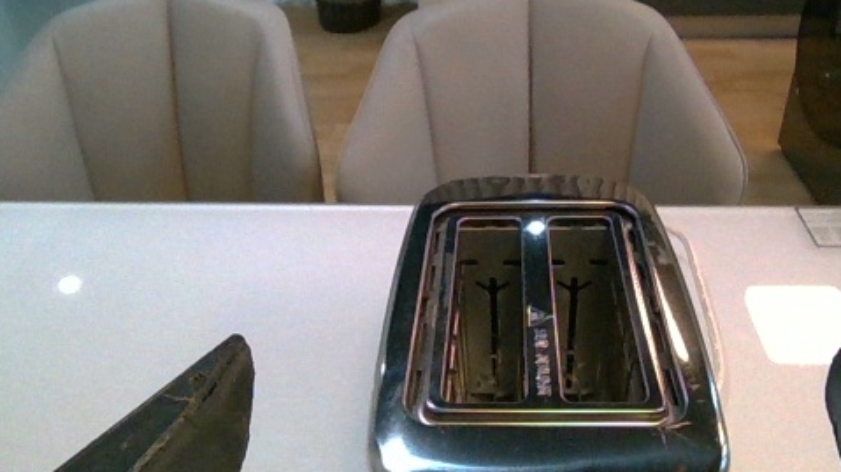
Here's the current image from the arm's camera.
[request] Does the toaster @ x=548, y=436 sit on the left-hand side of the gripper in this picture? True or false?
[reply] false
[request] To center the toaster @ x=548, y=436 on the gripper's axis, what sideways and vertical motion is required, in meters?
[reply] Move the gripper 0.019 m to the right and 0.154 m down.
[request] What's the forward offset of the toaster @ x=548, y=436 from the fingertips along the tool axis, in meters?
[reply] 0.125 m ahead.
